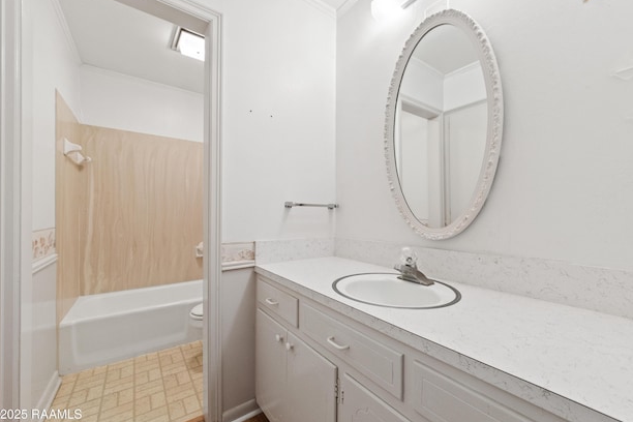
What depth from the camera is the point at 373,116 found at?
1.57 m

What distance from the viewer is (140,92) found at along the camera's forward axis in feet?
8.80

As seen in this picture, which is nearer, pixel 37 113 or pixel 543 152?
pixel 543 152

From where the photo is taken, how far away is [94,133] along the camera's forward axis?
8.03ft

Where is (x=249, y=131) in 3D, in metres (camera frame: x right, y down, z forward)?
(-0.37, -0.44, 1.48)

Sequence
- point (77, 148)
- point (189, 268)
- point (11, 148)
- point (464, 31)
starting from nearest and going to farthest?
1. point (11, 148)
2. point (464, 31)
3. point (77, 148)
4. point (189, 268)

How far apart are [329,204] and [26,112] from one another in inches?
56.9

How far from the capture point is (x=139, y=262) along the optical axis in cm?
262

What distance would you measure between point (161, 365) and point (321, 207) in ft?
5.49

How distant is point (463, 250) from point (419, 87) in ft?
2.73

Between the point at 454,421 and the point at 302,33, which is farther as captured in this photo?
the point at 302,33

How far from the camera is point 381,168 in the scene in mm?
1523

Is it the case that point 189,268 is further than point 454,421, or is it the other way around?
point 189,268

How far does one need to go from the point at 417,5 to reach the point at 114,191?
2.82 metres

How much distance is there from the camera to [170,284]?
8.97ft

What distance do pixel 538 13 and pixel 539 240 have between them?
803 mm

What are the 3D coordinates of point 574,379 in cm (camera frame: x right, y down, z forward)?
(47, 30, 47)

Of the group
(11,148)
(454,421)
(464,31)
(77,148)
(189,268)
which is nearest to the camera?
(454,421)

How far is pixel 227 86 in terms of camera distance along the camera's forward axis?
1.42 meters

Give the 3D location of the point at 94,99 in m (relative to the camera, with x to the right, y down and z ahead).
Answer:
(-2.03, -1.02, 2.47)

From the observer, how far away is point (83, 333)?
1.91 meters

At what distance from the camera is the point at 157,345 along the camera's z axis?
2171 millimetres

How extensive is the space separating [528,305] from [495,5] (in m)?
1.14
